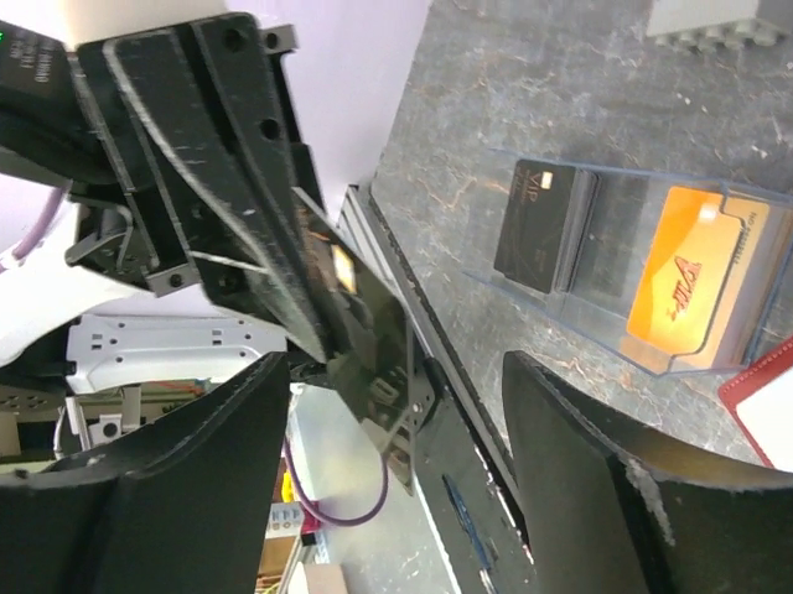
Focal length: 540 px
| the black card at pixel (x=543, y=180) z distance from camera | 37.2 cm |
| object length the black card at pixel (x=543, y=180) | 8.6 cm |
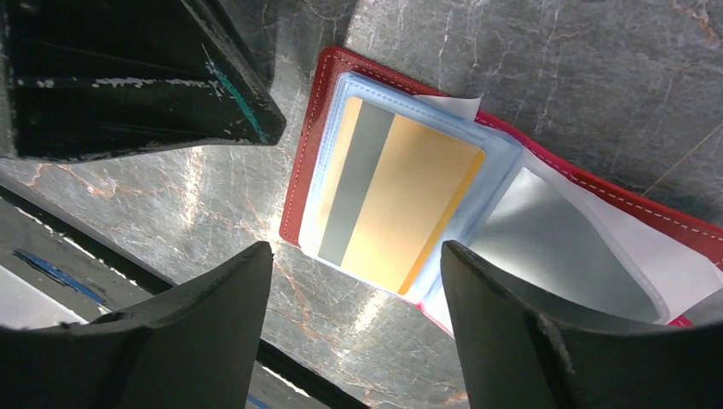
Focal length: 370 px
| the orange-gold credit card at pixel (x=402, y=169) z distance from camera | 14.3 cm |
